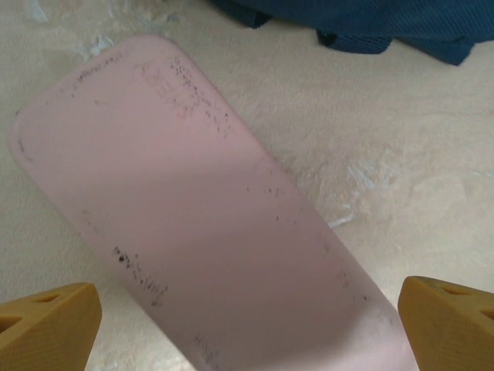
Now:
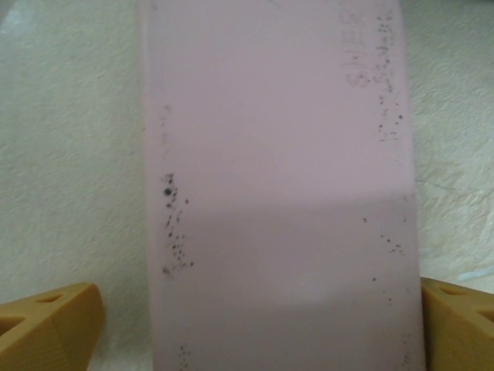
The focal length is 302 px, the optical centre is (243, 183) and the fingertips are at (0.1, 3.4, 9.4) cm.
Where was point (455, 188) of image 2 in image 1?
[292, 170]
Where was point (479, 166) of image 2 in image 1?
[308, 150]
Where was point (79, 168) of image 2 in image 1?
out of view
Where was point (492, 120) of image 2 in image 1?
[312, 116]
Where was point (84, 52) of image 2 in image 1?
out of view
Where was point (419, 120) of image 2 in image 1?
[257, 122]
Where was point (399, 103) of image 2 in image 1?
[220, 107]
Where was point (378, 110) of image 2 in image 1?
[210, 120]
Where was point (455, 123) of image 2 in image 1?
[285, 120]
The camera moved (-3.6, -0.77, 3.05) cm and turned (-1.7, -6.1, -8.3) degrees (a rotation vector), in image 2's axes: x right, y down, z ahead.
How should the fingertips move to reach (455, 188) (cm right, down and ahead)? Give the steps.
In image 1: (292, 170)
Lens distortion: small
Corrected for the turn = (292, 170) rotated by (1.7, 6.1, 8.3) degrees = (328, 170)
Disparity in x = 328 − 455 = -127 px
Pixels from centre = 328 − 243 = 85 px
Depth = (focal length × move right − pixels from centre × move ahead) ÷ disparity = (302 × (-3.6) − 85 × 3.05) ÷ (-127) = (-1087.2 − 259.25) ÷ (-127) = -1346.45 ÷ (-127) = 10.6 cm
Right of the camera = (x − centre x) × depth ÷ focal length = (455 − 243) × 10.6 ÷ 302 = 7.4 cm
Down from the camera = (y − centre y) × depth ÷ focal length = (188 − 183) × 10.6 ÷ 302 = 0.2 cm
From the fingertips = (right, down, depth) − fingertips = (7.4, 0.2, 10.6) − (0.1, 3.4, 9.4) = (7.3, -3.2, 1.2) cm
Would the fingertips close on that exact spot? no
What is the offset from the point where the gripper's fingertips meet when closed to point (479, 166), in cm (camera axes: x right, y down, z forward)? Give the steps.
In image 1: (308, 150)
Lens distortion: small
Corrected for the turn = (308, 150) rotated by (1.7, 6.1, 8.3) degrees = (348, 152)
Disparity in x = 348 − 479 = -131 px
Pixels from centre = 348 − 243 = 105 px
Depth = (focal length × move right − pixels from centre × move ahead) ÷ disparity = (302 × (-3.6) − 105 × 3.05) ÷ (-131) = (-1087.2 − 320.25) ÷ (-131) = -1407.45 ÷ (-131) = 10.7 cm
Right of the camera ≈ 8.5 cm
Down from the camera ≈ -0.6 cm
From the fingertips = (right, down, depth) − fingertips = (8.5, -0.6, 10.7) − (0.1, 3.4, 9.4) = (8.4, -4.0, 1.3) cm
Would the fingertips close on that exact spot? no
